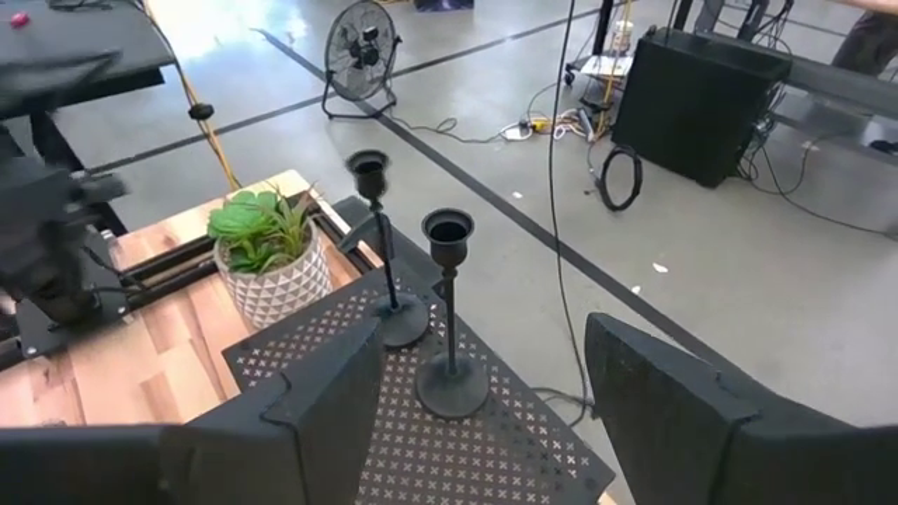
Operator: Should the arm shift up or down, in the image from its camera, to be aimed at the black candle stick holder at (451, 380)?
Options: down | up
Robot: down
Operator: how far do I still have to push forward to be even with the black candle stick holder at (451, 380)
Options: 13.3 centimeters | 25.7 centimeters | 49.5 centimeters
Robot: 25.7 centimeters
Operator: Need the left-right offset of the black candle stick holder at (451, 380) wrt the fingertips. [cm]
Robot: 0.6 centimeters to the left.
